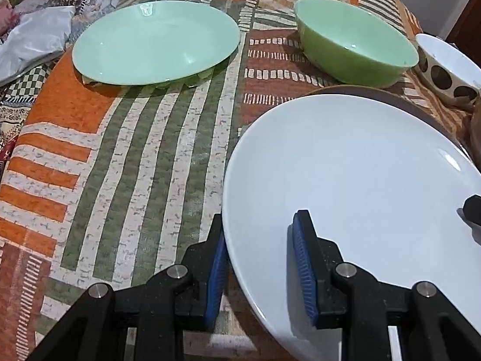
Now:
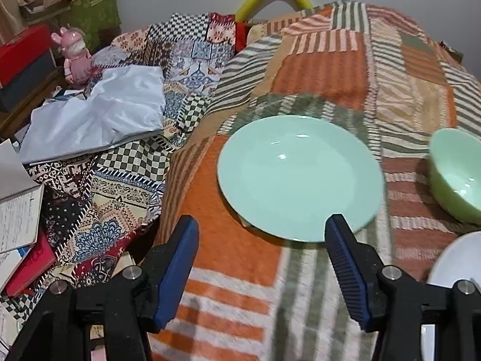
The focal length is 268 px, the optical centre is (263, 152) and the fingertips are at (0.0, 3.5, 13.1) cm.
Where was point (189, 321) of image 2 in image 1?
[14, 170]
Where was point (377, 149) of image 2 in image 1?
[247, 23]
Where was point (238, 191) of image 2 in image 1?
[87, 58]
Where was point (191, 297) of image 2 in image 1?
[21, 148]
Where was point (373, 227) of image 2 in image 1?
[221, 78]
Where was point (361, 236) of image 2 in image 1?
[205, 85]
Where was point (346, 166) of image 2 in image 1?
[202, 30]
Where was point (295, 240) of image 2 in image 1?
[131, 85]
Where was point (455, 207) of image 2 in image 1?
[329, 60]
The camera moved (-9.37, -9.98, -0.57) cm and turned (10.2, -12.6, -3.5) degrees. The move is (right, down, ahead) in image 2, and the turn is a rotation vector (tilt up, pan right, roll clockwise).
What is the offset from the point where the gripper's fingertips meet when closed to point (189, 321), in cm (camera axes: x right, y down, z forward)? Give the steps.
Match in image 1: (14, 170)
Lens distortion: too large to triangulate
Depth by eye ≈ 17.1 cm
Right of the camera ≈ -5.7 cm
Down from the camera ≈ 13.0 cm
Offset = (right, down, depth) - fingertips = (-5.7, 13.0, 17.1) - (0.0, 3.5, 13.1) = (-5.7, 9.5, 4.0) cm
Would closing now pinch that exact spot? no
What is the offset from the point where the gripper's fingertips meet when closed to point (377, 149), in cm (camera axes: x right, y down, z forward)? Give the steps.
Match in image 1: (247, 23)
Lens distortion: too large to triangulate
Depth by eye ≈ 33.5 cm
Right of the camera ≈ 15.2 cm
Down from the camera ≈ -0.4 cm
Offset = (right, down, depth) - fingertips = (15.2, -0.4, 33.5) - (0.0, 3.5, 13.1) = (15.2, -3.9, 20.4) cm
Would closing now pinch that exact spot? no
